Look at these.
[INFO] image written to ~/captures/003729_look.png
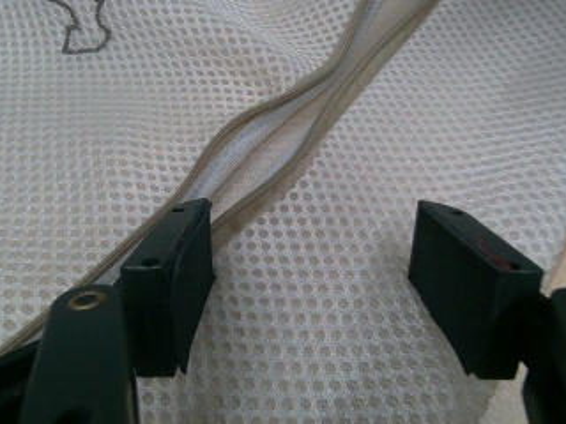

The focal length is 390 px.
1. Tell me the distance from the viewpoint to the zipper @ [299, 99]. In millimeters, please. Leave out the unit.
141
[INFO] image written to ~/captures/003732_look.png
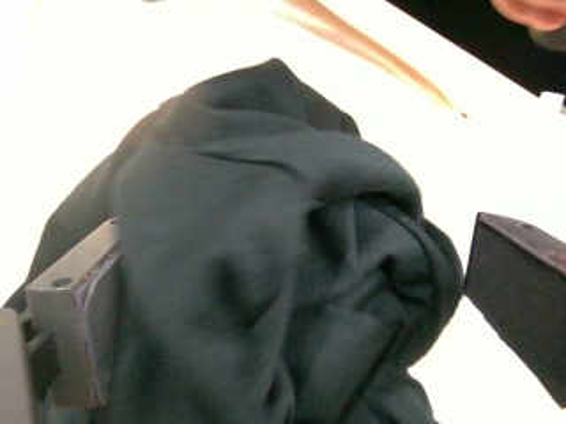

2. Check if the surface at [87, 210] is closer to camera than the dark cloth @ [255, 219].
no
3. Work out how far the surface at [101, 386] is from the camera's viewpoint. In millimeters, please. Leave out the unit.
72
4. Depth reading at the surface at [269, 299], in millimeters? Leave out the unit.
85
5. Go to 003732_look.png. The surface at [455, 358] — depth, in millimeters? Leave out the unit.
210
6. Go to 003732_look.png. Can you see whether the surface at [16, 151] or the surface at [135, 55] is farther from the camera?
surface at [135, 55]
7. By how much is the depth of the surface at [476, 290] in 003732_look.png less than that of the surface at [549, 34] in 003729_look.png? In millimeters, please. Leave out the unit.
58
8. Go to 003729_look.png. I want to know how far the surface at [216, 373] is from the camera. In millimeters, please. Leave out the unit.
87
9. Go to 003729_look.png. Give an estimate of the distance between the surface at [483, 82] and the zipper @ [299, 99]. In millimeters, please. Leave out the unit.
72
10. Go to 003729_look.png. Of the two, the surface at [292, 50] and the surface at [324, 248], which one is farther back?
surface at [292, 50]
